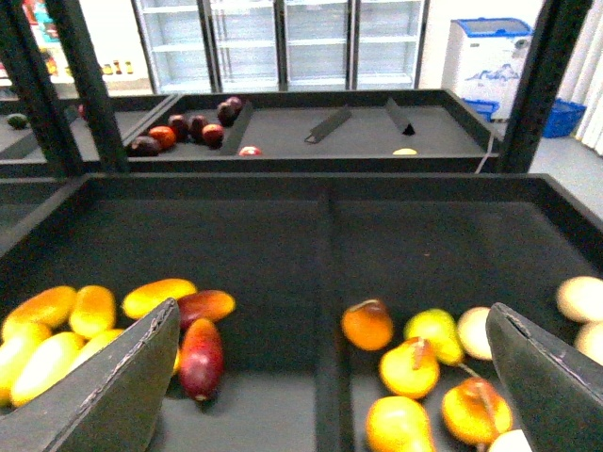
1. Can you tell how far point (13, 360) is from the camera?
Around 0.515 m.
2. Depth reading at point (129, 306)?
Around 0.608 m.
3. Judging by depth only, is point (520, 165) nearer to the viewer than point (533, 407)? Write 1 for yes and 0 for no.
0
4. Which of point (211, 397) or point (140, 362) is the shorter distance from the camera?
Point (140, 362).
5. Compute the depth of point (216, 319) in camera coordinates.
Around 0.608 m.
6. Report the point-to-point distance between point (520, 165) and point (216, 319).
Around 0.824 m.
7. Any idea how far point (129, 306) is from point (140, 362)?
Around 0.592 m.
